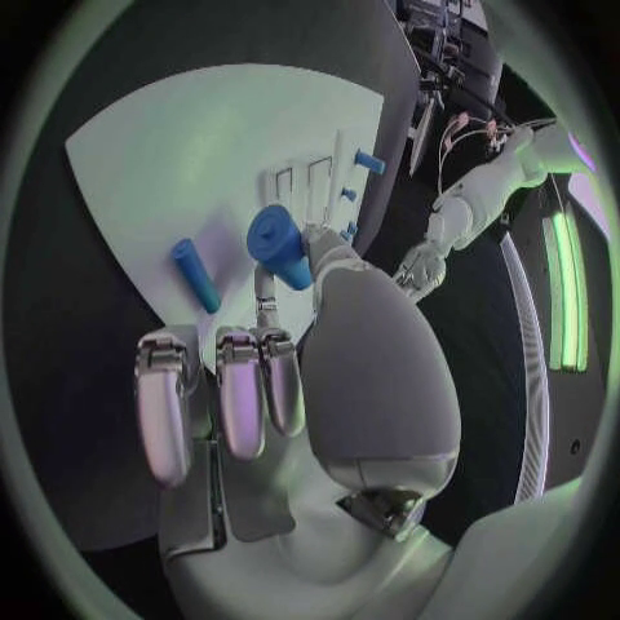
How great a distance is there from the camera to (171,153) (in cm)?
6.0

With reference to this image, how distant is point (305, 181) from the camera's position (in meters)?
0.14

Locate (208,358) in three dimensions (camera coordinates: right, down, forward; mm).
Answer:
(-100, 41, 159)

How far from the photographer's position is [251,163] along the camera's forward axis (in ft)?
0.35

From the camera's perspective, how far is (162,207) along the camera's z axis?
70 mm

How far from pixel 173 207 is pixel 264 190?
0.07 meters

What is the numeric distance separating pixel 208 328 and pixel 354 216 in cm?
31.5

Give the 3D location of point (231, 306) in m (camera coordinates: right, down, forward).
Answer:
(-0.072, -0.002, 0.160)

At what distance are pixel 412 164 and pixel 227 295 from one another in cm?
201.7

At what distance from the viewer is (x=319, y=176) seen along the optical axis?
0.15 m

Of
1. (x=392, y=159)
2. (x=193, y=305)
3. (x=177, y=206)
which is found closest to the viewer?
(x=177, y=206)

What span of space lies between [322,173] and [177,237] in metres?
0.14

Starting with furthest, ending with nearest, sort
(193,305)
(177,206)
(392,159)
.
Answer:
1. (392,159)
2. (193,305)
3. (177,206)

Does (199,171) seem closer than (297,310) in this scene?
Yes

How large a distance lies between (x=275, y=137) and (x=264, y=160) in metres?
0.02

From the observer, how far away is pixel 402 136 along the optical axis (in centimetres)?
40.8

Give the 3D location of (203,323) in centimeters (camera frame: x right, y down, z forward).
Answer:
(-8.9, 1.0, 13.5)

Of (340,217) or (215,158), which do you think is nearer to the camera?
(215,158)

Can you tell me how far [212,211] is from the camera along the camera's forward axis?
100 mm

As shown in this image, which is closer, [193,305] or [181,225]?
[181,225]

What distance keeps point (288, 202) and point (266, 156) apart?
38mm

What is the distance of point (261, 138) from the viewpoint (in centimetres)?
10.1

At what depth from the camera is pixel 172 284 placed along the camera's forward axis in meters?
0.10
